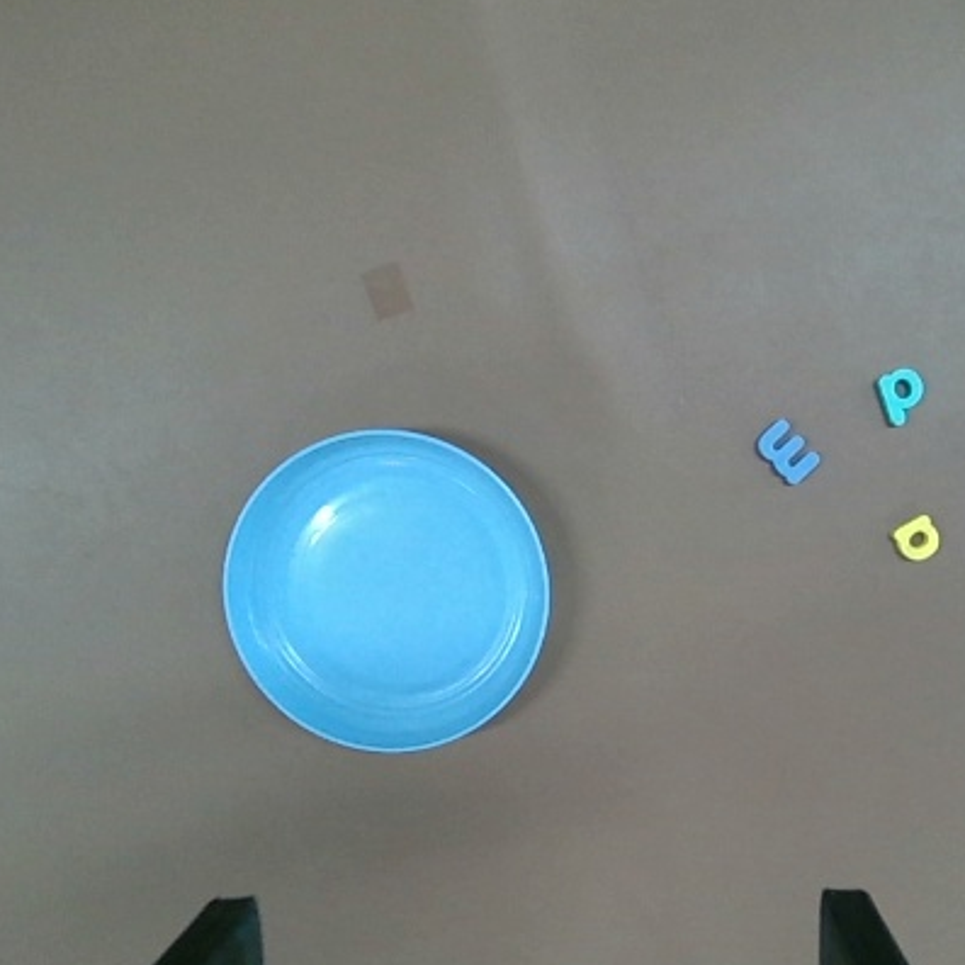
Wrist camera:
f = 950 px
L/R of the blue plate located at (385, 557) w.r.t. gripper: left
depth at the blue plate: 23.1 inches
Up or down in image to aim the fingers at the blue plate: up
